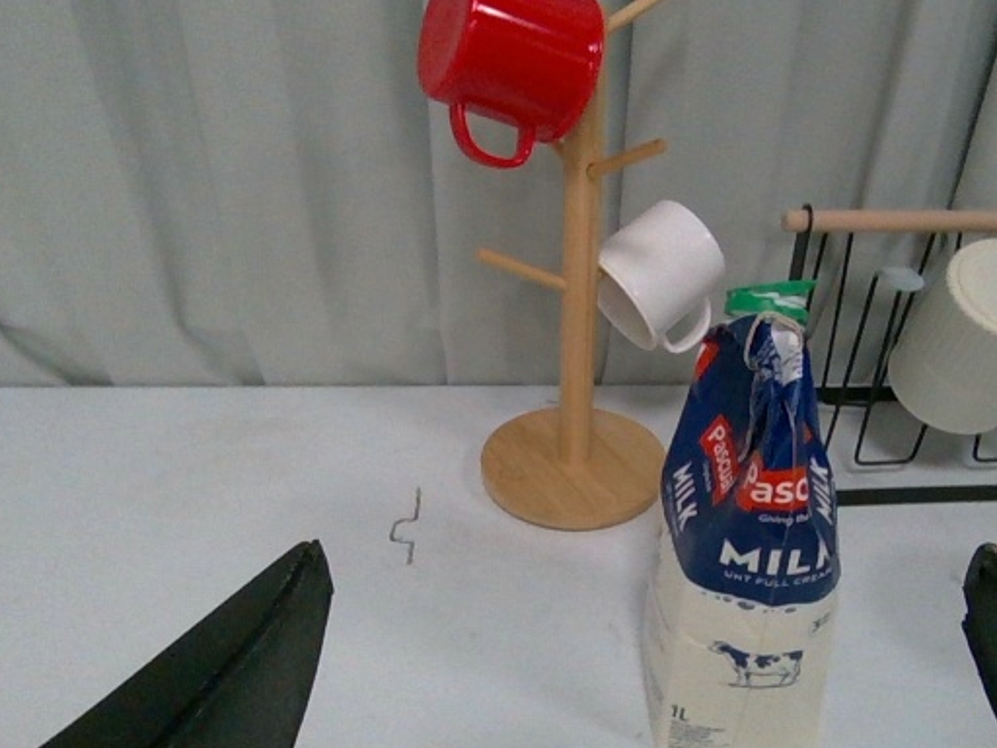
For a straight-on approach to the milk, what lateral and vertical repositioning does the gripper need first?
6 centimeters right, 12 centimeters down.
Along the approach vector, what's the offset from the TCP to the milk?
13 centimeters.
